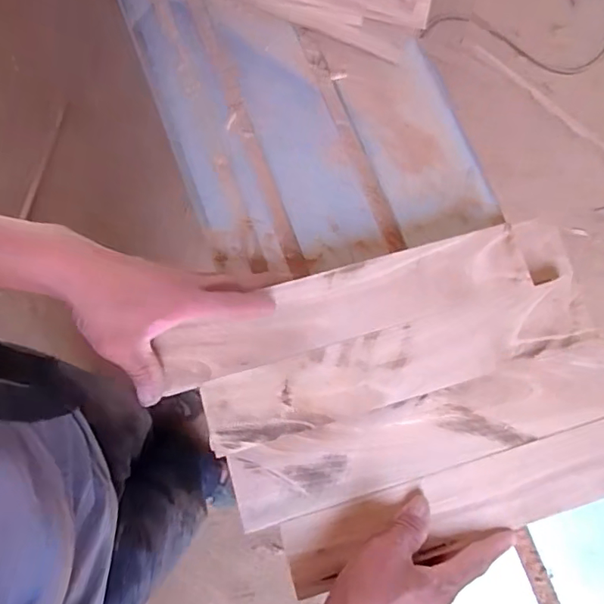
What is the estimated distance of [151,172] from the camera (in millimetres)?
1909

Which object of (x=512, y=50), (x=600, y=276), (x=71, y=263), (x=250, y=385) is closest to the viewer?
(x=71, y=263)

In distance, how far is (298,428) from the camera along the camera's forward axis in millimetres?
426

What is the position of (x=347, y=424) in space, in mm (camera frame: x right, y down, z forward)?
(39, 103, 425)

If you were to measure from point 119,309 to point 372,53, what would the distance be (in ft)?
1.290

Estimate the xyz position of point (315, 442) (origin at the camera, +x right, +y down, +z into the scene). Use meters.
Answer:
(0.012, 0.118, 0.423)

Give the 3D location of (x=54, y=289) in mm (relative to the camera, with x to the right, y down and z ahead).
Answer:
(-177, -9, 381)

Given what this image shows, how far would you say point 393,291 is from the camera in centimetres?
44.9

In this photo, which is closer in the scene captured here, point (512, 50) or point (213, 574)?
point (213, 574)

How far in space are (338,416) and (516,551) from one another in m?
0.221

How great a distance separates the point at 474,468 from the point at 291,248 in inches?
10.84

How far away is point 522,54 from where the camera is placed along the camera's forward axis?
1.532m

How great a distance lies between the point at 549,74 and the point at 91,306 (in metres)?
1.631

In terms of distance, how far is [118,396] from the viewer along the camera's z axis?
32.26 inches

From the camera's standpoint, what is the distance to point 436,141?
55.5 centimetres

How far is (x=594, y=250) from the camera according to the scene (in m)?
1.384

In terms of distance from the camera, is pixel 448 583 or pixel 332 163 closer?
pixel 448 583

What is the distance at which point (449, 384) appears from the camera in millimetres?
433

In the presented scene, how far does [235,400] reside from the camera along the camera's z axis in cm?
43.5

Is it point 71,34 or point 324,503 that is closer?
point 324,503

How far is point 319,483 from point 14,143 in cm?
186.8

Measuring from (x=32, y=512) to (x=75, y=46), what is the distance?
1.878 m

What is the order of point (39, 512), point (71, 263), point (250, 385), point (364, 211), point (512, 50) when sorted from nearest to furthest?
point (39, 512) → point (71, 263) → point (250, 385) → point (364, 211) → point (512, 50)
